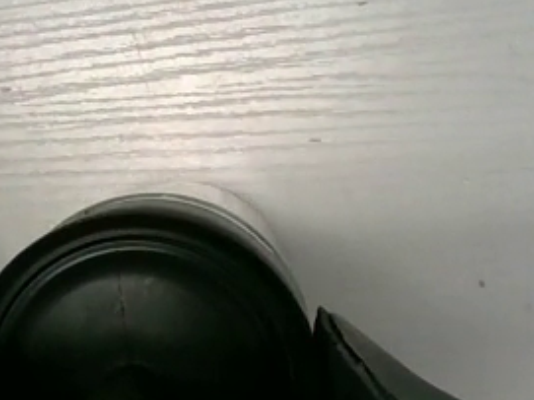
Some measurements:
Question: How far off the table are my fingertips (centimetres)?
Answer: 9.9

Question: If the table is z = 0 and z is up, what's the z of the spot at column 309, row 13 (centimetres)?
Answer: 0.0

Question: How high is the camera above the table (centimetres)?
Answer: 24.5

